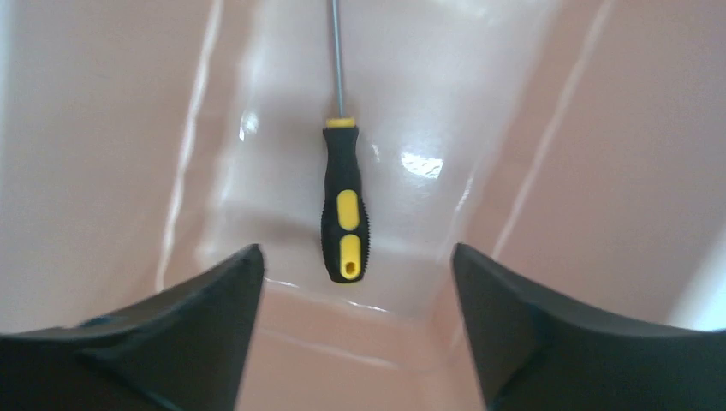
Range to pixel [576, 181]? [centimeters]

It's roughly 17.2 centimeters from the lens.

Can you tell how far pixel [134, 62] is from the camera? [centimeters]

It's roughly 13.8 centimeters from the lens.

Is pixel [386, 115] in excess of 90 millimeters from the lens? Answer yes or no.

yes

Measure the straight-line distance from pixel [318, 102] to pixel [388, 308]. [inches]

They're about 5.5 inches apart.

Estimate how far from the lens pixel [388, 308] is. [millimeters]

Roughly 249 millimeters.

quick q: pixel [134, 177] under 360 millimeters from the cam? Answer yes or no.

yes

